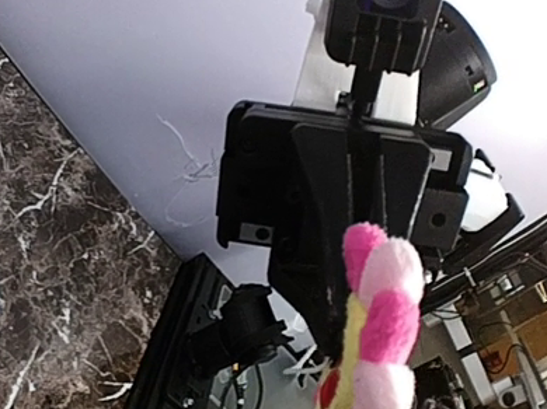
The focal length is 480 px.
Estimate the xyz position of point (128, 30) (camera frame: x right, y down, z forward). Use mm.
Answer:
(-209, -256, 650)

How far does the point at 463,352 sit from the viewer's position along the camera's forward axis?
795 millimetres

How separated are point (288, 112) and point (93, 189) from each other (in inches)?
20.52

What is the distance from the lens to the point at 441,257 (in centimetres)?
19.9

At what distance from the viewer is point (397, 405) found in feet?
0.310

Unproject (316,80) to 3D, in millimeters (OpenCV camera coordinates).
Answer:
(18, -51, 193)

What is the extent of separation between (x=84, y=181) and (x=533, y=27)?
699 mm

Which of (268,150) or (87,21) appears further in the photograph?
(87,21)

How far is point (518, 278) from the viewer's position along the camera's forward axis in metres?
0.781

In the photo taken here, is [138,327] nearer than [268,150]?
No

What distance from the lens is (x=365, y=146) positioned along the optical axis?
17.0 cm

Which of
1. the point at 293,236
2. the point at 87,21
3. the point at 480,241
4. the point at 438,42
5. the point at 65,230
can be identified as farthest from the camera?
the point at 87,21

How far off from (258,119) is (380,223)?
0.062 meters

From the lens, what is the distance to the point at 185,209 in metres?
0.773

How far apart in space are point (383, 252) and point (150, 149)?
0.670 m

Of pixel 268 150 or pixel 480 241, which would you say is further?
pixel 480 241

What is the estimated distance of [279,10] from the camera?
24.96 inches

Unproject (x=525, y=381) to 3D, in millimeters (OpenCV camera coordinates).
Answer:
(419, 289, 685)

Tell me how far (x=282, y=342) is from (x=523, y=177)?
486 mm

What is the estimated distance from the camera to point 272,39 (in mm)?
653

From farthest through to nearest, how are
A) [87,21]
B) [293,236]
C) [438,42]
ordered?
1. [87,21]
2. [438,42]
3. [293,236]

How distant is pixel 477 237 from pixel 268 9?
0.407 m

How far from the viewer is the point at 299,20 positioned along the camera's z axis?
0.640m
